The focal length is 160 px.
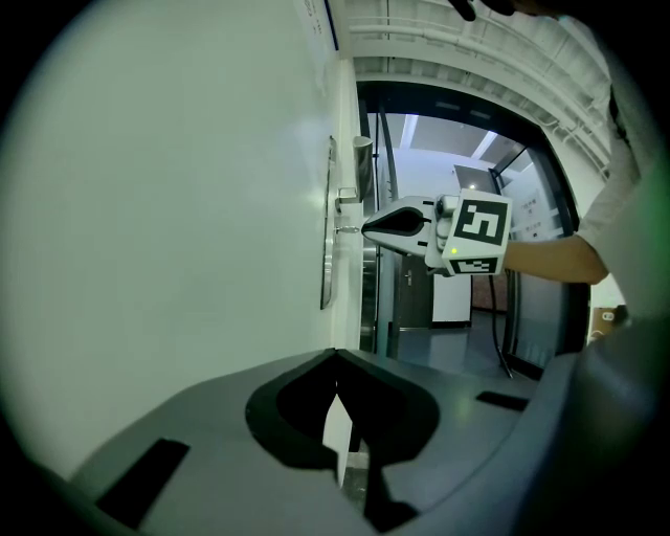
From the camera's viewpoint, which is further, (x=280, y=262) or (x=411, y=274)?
(x=411, y=274)

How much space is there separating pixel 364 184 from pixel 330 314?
0.782ft

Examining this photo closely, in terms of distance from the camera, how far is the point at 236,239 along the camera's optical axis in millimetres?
79

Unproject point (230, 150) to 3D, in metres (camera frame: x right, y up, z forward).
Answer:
(-0.055, 0.063, 0.064)

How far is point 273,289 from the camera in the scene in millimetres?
119

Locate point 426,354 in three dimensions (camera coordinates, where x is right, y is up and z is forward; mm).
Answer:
(1260, -1163, 1797)

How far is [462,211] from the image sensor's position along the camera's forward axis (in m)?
0.147

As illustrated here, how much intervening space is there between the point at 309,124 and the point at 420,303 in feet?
11.764

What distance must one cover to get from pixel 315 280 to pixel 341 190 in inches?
7.05

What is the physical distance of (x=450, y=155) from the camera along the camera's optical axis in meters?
3.383

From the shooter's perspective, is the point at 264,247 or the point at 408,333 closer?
the point at 264,247

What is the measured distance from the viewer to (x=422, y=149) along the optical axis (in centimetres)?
349.1

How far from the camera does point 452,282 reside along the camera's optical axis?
3.022m

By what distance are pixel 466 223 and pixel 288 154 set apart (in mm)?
198

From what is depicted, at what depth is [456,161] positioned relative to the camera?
334.6 cm

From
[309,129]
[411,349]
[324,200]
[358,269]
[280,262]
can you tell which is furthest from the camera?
[411,349]

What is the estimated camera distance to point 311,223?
7.52 inches
